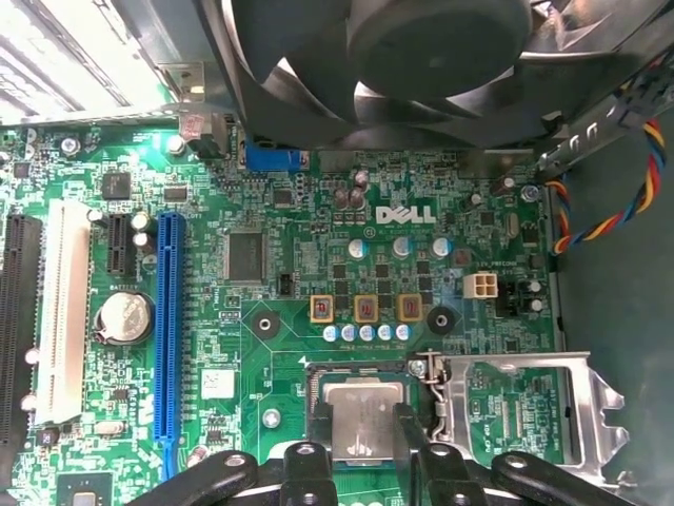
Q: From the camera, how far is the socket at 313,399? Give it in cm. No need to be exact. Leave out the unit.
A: 17
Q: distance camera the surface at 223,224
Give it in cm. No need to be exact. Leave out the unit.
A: 18
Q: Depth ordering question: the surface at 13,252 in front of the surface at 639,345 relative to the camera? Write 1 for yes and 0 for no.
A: 0
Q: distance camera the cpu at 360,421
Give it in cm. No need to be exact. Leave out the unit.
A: 16
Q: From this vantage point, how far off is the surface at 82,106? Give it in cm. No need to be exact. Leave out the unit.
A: 17
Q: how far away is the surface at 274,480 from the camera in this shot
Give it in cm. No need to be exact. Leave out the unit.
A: 9
